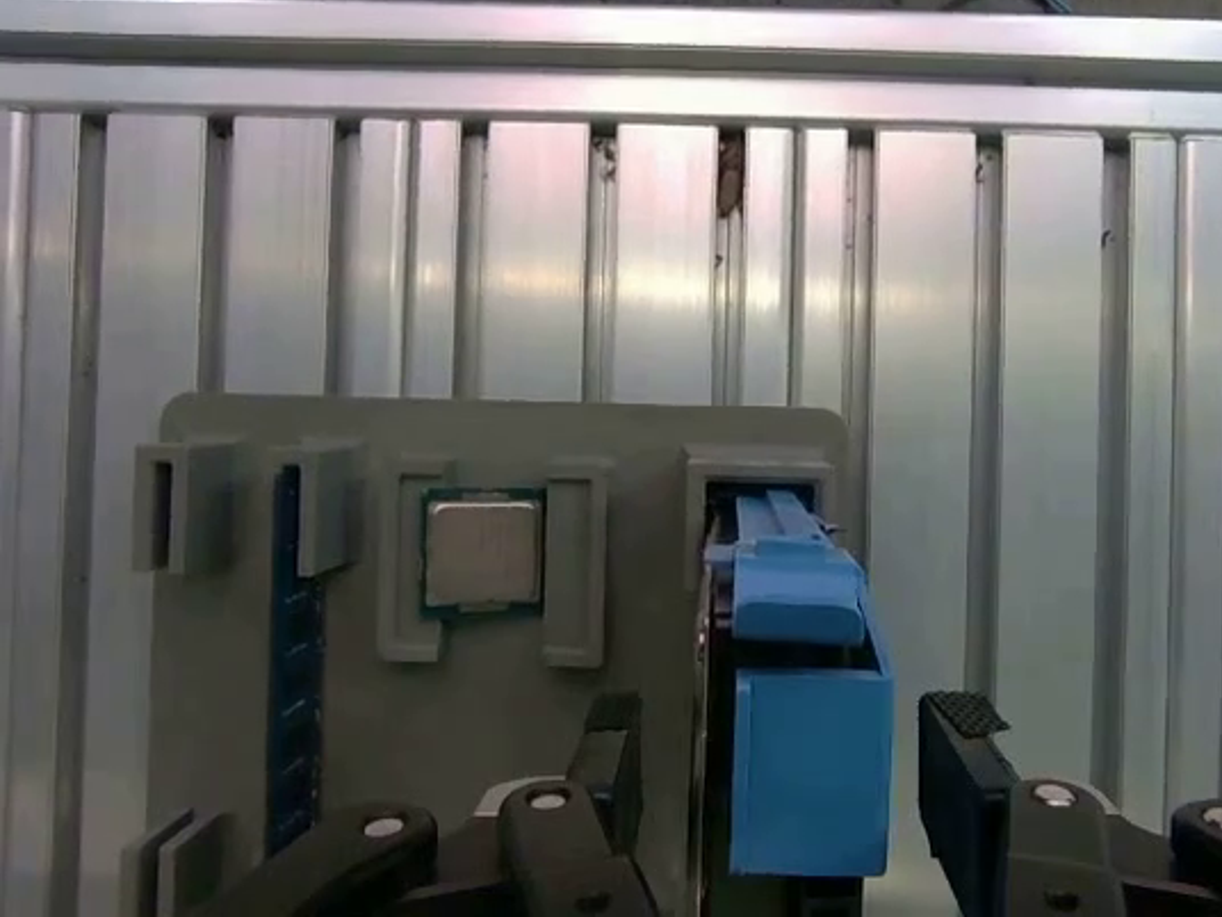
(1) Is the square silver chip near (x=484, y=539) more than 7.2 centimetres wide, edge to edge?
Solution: nope
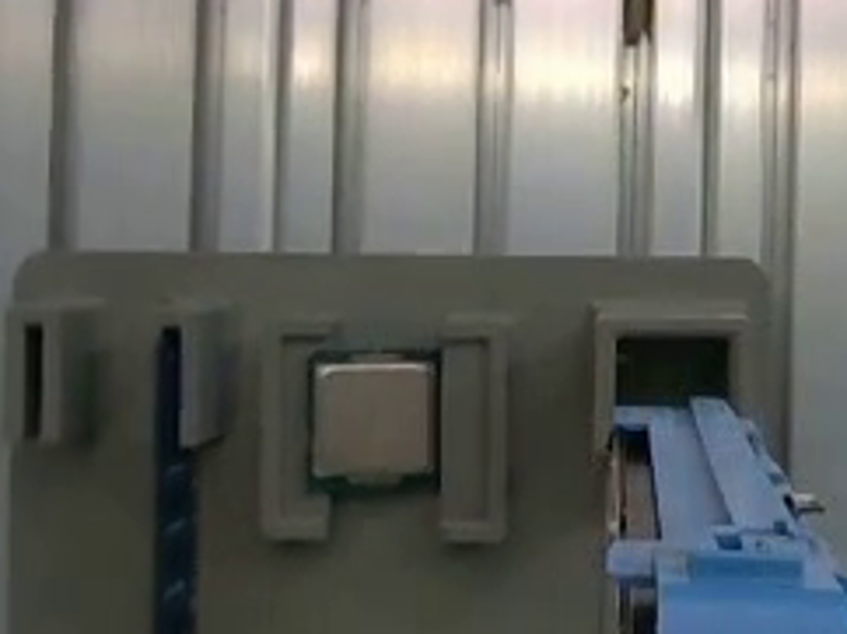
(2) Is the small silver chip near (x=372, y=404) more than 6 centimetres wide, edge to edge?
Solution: nope
